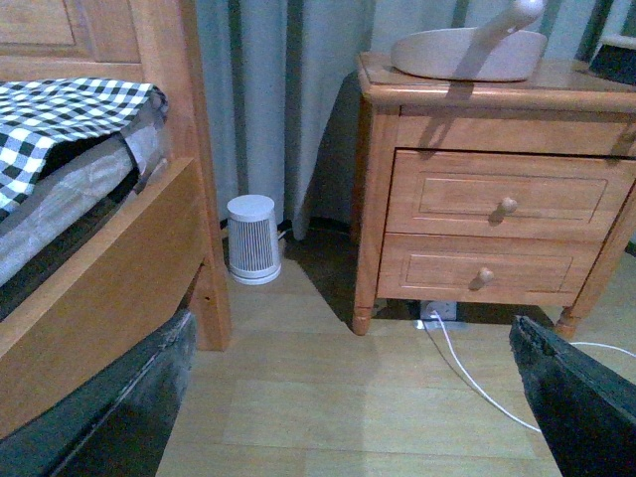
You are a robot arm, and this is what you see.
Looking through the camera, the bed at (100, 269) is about 0.344 m away.
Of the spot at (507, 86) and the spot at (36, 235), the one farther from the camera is the spot at (507, 86).
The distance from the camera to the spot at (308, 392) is 0.734 m.
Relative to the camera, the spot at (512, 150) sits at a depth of 0.604 m.
